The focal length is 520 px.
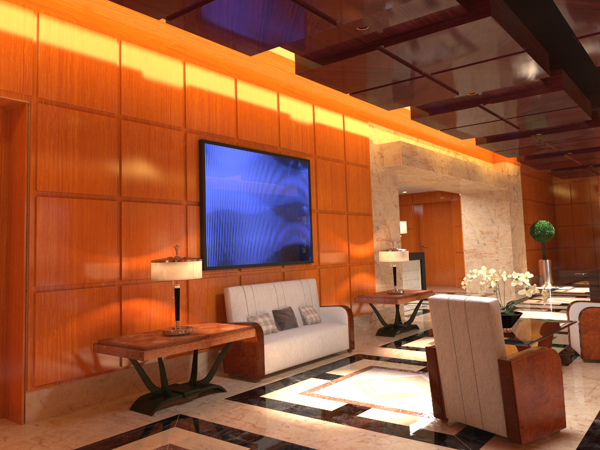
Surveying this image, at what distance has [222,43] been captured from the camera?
193 inches

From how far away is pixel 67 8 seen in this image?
4.72 metres

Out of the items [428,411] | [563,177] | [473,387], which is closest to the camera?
[473,387]

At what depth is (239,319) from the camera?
18.6 ft

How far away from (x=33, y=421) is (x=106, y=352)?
77cm

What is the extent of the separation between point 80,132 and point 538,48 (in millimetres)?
4897

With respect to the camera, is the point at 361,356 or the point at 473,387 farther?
the point at 361,356

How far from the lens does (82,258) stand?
4.61m

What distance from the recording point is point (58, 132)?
453 centimetres

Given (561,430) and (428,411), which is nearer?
(561,430)

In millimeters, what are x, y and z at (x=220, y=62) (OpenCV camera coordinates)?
(-955, -1693, 6198)

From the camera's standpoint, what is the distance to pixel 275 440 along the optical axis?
11.9 ft

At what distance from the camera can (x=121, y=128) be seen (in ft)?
16.5

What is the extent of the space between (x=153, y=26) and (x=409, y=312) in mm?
7357

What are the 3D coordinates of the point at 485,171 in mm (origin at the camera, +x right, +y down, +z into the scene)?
(4473, -778, 12522)

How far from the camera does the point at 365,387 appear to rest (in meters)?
4.95

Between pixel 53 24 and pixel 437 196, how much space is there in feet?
44.8

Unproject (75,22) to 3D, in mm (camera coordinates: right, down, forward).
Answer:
(-2058, -1668, 4767)

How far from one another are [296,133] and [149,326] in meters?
3.36

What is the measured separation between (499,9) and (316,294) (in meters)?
3.97

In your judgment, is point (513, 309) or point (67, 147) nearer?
point (67, 147)

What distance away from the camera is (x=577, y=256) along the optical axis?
745 inches

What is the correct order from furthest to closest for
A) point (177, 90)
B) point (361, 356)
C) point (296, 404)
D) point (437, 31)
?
1. point (361, 356)
2. point (177, 90)
3. point (437, 31)
4. point (296, 404)
